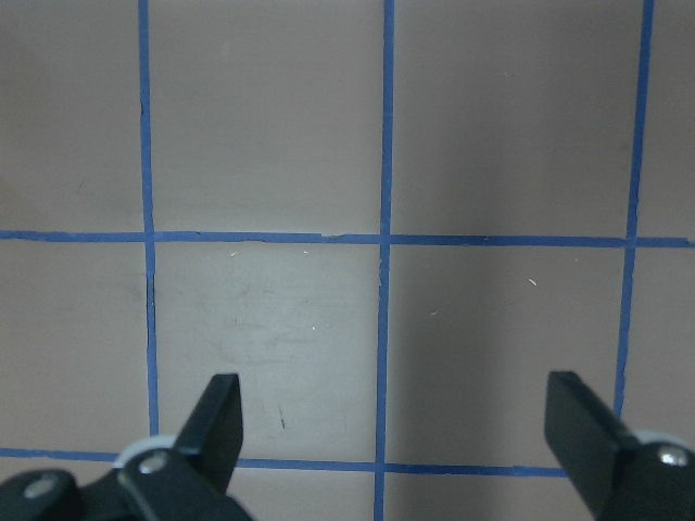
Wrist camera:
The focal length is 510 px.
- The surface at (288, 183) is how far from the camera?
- approx. 50.7 centimeters
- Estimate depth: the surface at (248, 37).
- approx. 49.4 centimeters
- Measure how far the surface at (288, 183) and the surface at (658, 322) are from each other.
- approx. 39.5 centimeters
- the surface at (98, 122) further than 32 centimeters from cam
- yes
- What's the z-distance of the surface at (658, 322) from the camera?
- approx. 50.6 centimeters
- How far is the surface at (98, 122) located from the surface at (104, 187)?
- approx. 6.5 centimeters
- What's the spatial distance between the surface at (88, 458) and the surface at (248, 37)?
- approx. 47.1 centimeters
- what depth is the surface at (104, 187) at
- approx. 51.4 centimeters
